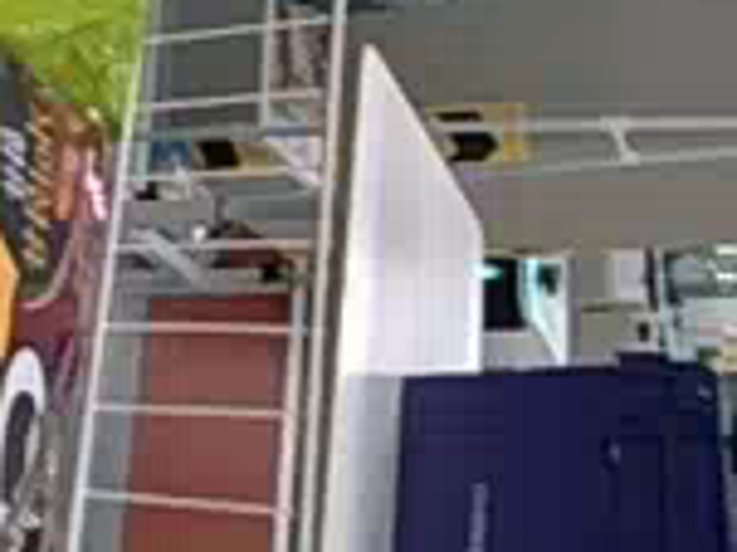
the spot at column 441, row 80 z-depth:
225.9 centimeters
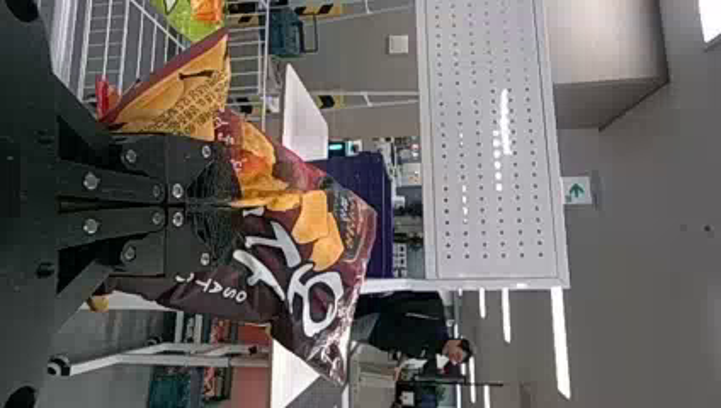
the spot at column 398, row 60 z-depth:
237.2 centimeters
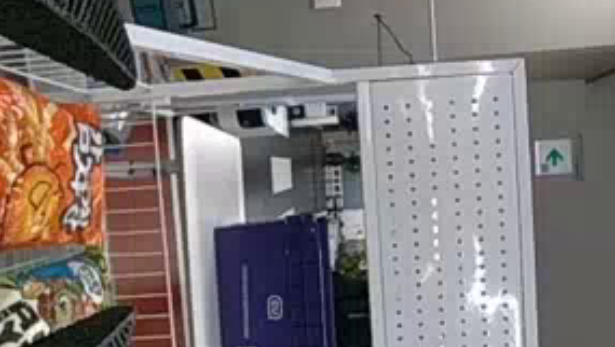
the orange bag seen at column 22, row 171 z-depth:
38.0 centimeters
